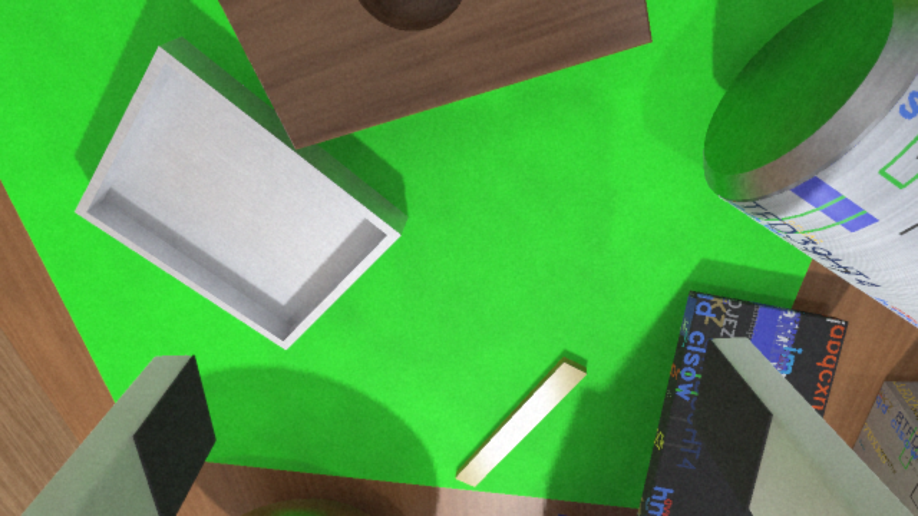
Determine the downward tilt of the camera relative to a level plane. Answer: 55 deg
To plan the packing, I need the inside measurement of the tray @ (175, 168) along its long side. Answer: 77 mm
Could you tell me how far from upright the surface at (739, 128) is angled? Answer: 0 deg
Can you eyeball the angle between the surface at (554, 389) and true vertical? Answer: 90 deg
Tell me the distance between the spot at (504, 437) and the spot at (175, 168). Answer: 161 mm
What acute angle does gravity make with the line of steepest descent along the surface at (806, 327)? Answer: 62 deg
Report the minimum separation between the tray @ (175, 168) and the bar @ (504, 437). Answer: 79 mm
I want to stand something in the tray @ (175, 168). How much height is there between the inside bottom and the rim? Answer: 8 mm
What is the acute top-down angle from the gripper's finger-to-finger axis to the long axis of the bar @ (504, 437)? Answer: 61 deg
